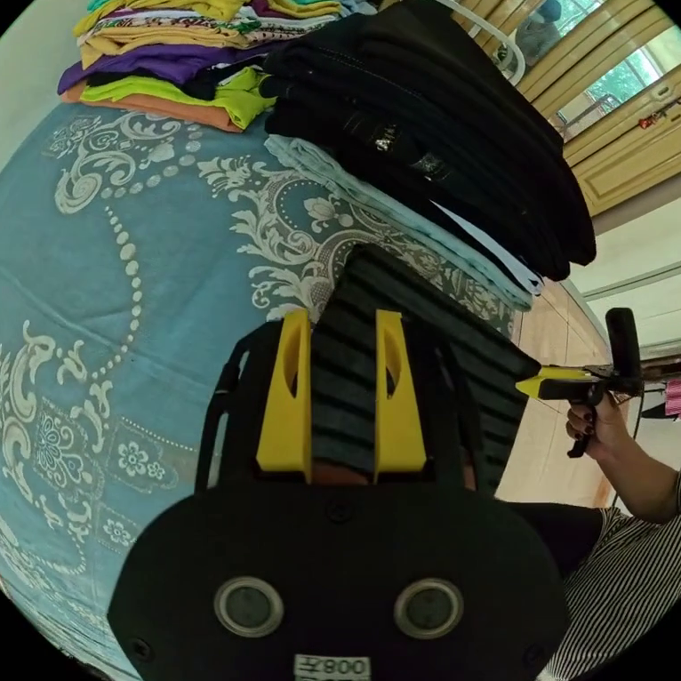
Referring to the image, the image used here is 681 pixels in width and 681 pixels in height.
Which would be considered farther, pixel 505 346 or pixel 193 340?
pixel 505 346

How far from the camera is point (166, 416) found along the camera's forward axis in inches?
11.34

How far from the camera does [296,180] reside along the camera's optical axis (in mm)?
384

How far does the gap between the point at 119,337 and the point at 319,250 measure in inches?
13.32

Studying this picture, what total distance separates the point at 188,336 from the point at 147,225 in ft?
0.67

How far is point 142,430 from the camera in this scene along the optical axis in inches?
10.77

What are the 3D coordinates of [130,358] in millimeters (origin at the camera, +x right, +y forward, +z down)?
(-298, 281, 31)

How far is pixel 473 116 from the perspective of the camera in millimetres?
188

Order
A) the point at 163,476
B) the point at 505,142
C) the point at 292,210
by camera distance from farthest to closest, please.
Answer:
the point at 292,210
the point at 163,476
the point at 505,142

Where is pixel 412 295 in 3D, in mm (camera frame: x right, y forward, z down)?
(122, 404, -74)

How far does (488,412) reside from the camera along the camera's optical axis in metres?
0.41

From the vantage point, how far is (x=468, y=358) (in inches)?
16.49

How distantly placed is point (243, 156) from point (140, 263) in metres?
0.26

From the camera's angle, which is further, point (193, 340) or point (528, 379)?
point (528, 379)

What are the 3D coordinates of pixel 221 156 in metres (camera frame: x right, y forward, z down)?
(-0.217, 0.348, -0.330)

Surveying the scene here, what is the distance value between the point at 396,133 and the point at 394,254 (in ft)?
0.68

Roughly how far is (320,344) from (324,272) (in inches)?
4.60

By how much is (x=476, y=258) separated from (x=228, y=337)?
463 mm

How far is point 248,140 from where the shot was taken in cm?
36.4

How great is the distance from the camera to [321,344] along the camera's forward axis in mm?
349

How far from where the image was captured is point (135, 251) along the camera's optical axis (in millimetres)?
296

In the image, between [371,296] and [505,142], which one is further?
[371,296]

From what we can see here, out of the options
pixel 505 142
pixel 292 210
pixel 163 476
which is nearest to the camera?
pixel 505 142
